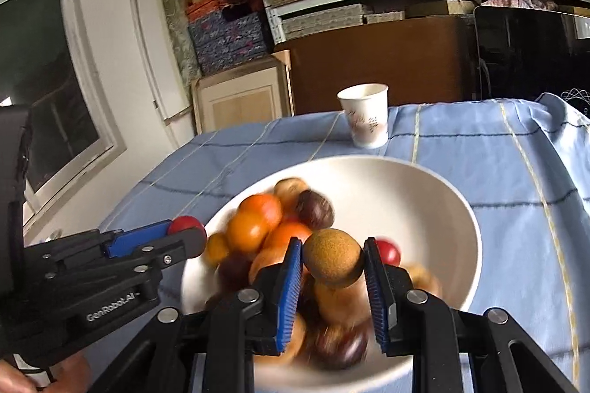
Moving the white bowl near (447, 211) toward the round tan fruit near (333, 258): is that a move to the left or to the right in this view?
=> left
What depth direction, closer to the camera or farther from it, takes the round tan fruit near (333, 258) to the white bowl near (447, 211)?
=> farther
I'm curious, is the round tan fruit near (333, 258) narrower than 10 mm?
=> No
